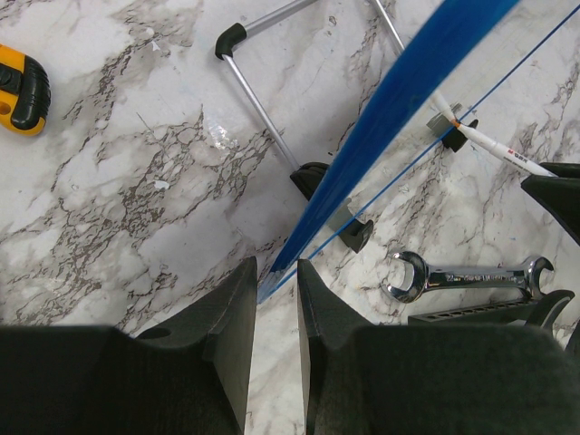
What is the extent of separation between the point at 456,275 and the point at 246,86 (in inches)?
9.20

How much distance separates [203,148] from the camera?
22.6 centimetres

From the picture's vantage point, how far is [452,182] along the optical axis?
1.062 ft

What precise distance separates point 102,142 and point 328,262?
0.17 meters

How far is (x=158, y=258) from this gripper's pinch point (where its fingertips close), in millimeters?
97

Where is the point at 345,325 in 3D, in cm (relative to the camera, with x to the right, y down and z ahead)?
(1.2, 2.3, 7.9)

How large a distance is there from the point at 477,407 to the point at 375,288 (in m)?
0.26

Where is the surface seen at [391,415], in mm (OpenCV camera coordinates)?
(8, 16, 29)

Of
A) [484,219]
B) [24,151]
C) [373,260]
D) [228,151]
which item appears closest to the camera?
[24,151]

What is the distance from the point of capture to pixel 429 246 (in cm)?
30.7

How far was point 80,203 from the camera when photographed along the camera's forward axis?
19.6 centimetres

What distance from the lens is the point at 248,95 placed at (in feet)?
0.79

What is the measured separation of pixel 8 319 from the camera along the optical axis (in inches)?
7.13

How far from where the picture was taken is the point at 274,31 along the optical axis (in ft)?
0.82

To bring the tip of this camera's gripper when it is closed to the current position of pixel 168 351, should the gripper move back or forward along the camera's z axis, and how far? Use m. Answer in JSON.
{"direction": "back", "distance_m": 0.105}

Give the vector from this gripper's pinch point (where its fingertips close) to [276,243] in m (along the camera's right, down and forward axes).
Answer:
(-0.004, -0.004, 0.095)

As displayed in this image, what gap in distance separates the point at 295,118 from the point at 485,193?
21.0 cm

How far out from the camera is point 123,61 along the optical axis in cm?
20.8

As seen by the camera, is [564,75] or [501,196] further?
[564,75]

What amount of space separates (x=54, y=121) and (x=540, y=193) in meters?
0.32

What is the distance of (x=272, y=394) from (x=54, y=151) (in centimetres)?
20.0

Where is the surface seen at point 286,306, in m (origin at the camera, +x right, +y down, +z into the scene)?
(-0.004, 0.059, 0.248)

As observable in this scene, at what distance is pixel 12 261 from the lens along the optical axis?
0.599ft

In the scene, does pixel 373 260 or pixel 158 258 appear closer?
pixel 158 258

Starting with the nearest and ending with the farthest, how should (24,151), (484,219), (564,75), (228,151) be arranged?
(24,151) → (228,151) → (484,219) → (564,75)

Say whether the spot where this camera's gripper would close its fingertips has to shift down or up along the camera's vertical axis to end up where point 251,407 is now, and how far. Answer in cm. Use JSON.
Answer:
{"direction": "down", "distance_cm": 10.4}

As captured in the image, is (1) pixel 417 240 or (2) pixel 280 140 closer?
(2) pixel 280 140
